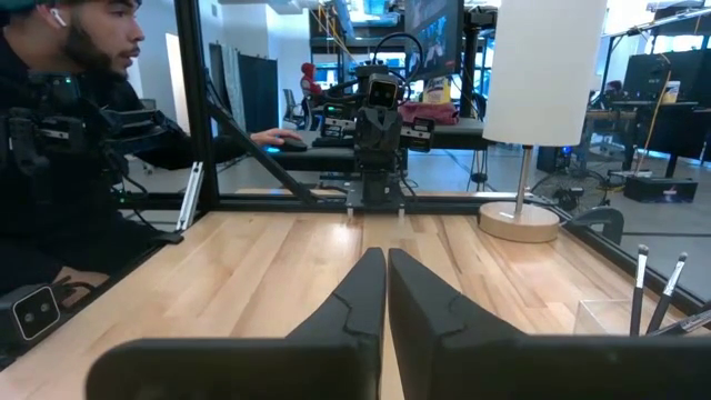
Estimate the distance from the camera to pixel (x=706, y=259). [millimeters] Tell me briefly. 2440 mm.
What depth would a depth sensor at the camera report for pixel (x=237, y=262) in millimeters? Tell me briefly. 553 mm or so.
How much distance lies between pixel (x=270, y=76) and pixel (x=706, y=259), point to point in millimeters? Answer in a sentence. My estimate is 5162 mm.
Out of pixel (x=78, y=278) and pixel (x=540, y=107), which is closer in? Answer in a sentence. That would be pixel (x=78, y=278).
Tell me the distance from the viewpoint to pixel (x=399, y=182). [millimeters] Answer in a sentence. That's 813 mm.
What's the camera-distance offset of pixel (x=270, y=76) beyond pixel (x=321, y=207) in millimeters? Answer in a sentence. My estimate is 4555 mm.
